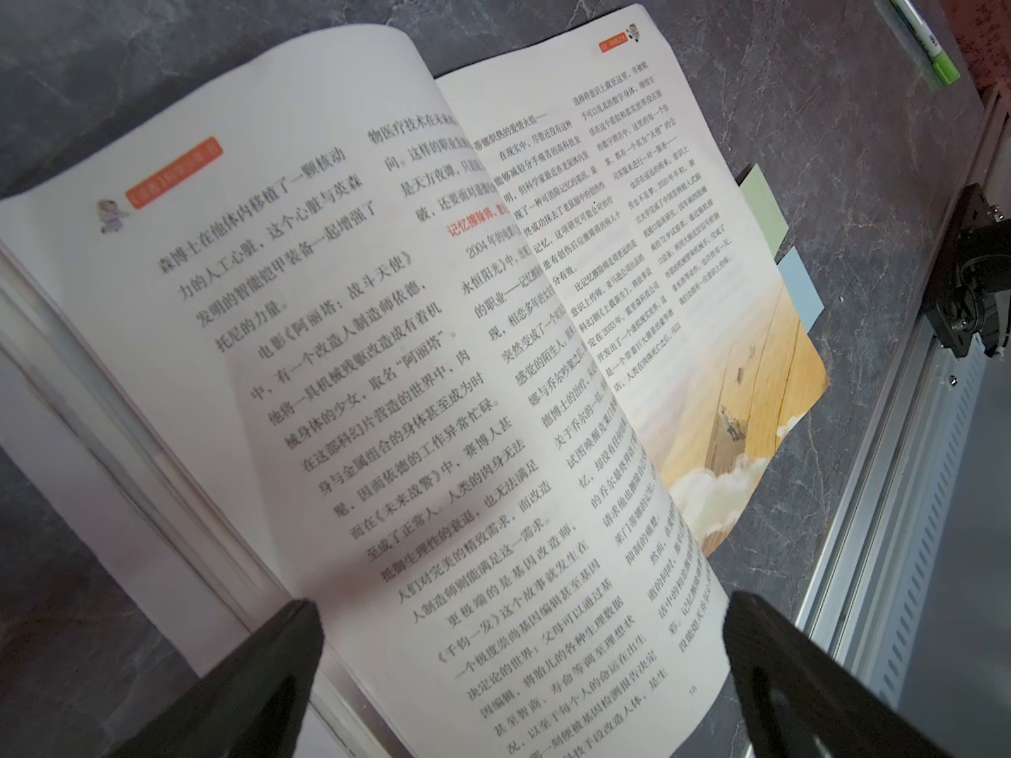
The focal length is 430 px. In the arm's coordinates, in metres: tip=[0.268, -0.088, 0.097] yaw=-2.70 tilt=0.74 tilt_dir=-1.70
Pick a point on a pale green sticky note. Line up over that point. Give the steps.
Pale green sticky note: at (757, 193)
Spot straight below the gripper: (456, 556)
Gap right in the picture ~ 0.221 m
Gap up in the picture ~ 0.192 m
Picture right, in the arm's axes = (cos(yaw), sin(yaw)) = (cos(-2.70), sin(-2.70)) = (-0.904, -0.427)
Picture up, in the arm's axes = (-sin(yaw), cos(yaw)) = (0.427, -0.904)
Move = gap right * picture right + gap up * picture up = 0.221 * (-0.904, -0.427) + 0.192 * (0.427, -0.904) = (-0.118, -0.268) m
Target = tip + move = (0.268, -0.088) + (-0.118, -0.268) = (0.150, -0.356) m
Distance to move = sqrt((-0.118)**2 + (-0.268)**2) = 0.293 m
Already lined up (within 0.02 m)? 0.293 >= 0.02, so no
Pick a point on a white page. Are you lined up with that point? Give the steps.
White page: at (581, 117)
Spot straight below the gripper: (456, 556)
Gap right in the picture ~ 0.073 m
Gap up in the picture ~ 0.194 m
Picture right, in the arm's axes = (cos(yaw), sin(yaw)) = (cos(-2.70), sin(-2.70)) = (-0.904, -0.427)
Picture up, in the arm's axes = (-sin(yaw), cos(yaw)) = (0.427, -0.904)
Move = gap right * picture right + gap up * picture up = 0.073 * (-0.904, -0.427) + 0.194 * (0.427, -0.904) = (0.017, -0.207) m
Target = tip + move = (0.268, -0.088) + (0.017, -0.207) = (0.285, -0.295) m
Distance to move = sqrt(0.017**2 + (-0.207)**2) = 0.208 m
Lined up (within 0.02 m)? 0.208 >= 0.02, so no
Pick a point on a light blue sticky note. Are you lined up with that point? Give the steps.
Light blue sticky note: at (791, 266)
Spot straight below the gripper: (456, 556)
Gap right in the picture ~ 0.260 m
Gap up in the picture ~ 0.150 m
Picture right, in the arm's axes = (cos(yaw), sin(yaw)) = (cos(-2.70), sin(-2.70)) = (-0.904, -0.427)
Picture up, in the arm's axes = (-sin(yaw), cos(yaw)) = (0.427, -0.904)
Move = gap right * picture right + gap up * picture up = 0.260 * (-0.904, -0.427) + 0.150 * (0.427, -0.904) = (-0.171, -0.247) m
Target = tip + move = (0.268, -0.088) + (-0.171, -0.247) = (0.097, -0.335) m
Distance to move = sqrt((-0.171)**2 + (-0.247)**2) = 0.300 m
Lined up (within 0.02 m)? 0.300 >= 0.02, so no
